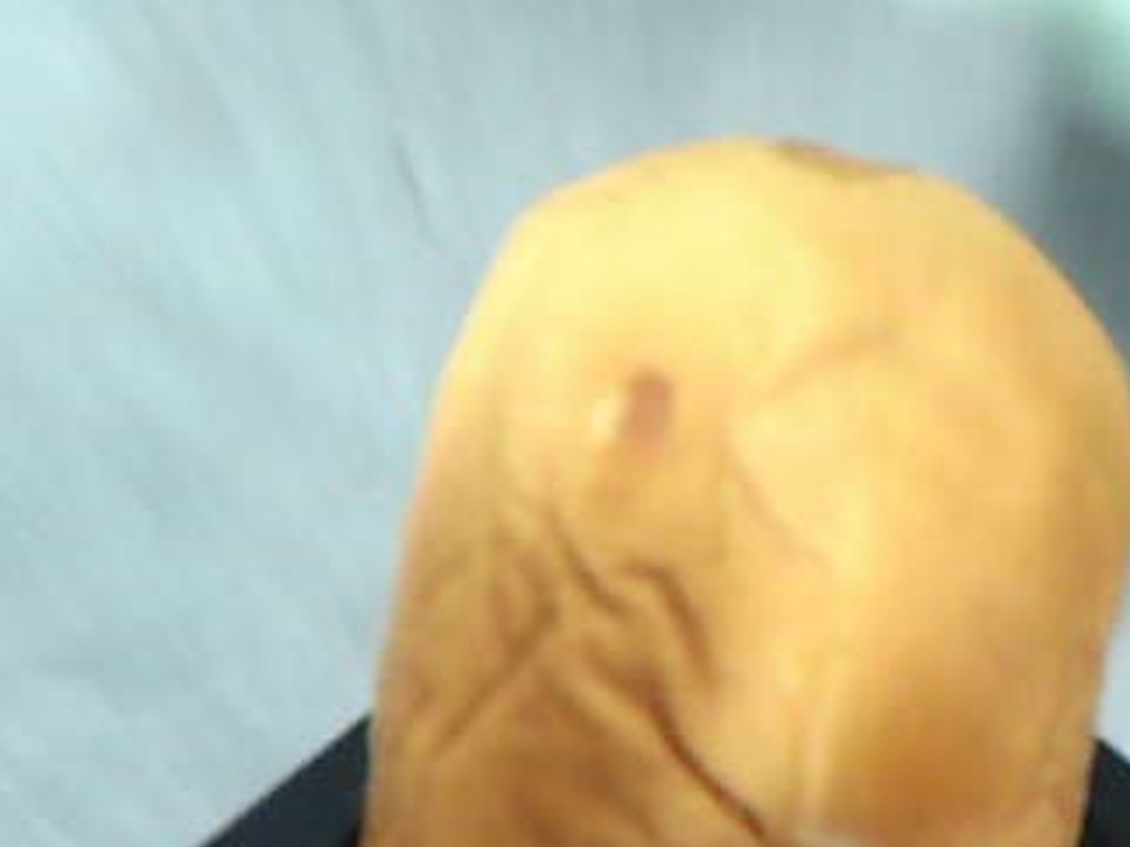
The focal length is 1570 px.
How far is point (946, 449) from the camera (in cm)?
8.8
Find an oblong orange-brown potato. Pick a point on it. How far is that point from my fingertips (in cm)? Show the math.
Where the fingertips would meet: pixel (705, 745), depth ~ 12.3 cm
Oblong orange-brown potato: pixel (778, 512), depth ~ 8.8 cm
Forward = object depth - fingertip depth = 8.8 - 12.3 = -3.5 cm
Right of the fingertips ~ 0.4 cm
Down from the fingertips ~ -2.1 cm
Straight-line distance = sqrt(forward**2 + right**2 + down**2) = sqrt((-3.5)**2 + 0.4**2 + (-2.1)**2) = 4.1 cm
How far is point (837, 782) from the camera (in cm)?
8.6
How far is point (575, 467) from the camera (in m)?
0.090
